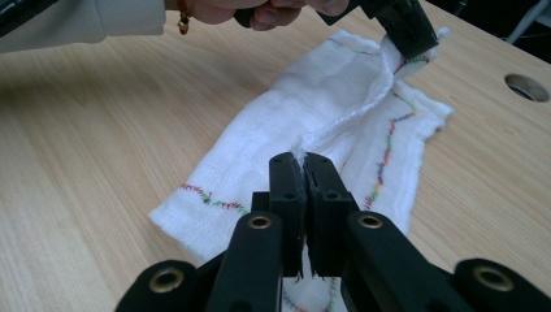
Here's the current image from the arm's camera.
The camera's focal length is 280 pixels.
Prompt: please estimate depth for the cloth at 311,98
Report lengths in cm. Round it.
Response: 24 cm

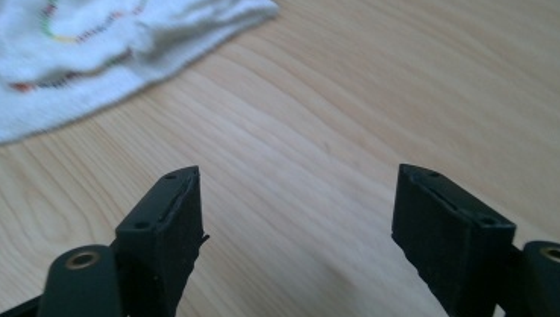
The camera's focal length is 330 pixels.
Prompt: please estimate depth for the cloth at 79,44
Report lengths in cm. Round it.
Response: 18 cm

